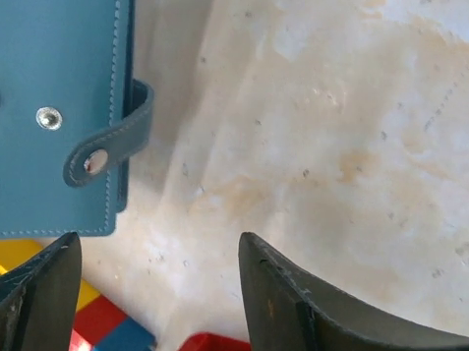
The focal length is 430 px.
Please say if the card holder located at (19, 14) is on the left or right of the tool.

Left, that's it.

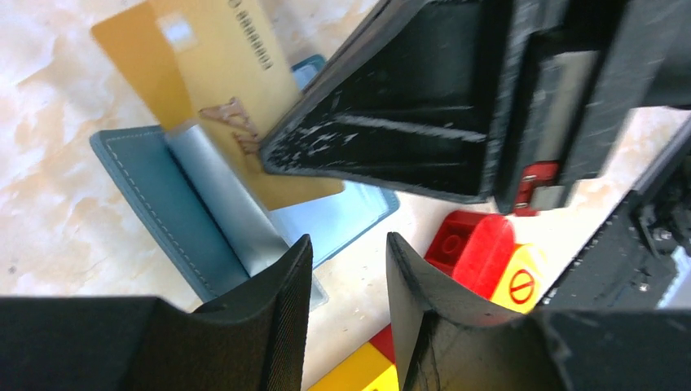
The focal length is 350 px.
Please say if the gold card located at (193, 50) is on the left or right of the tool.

Left, that's it.

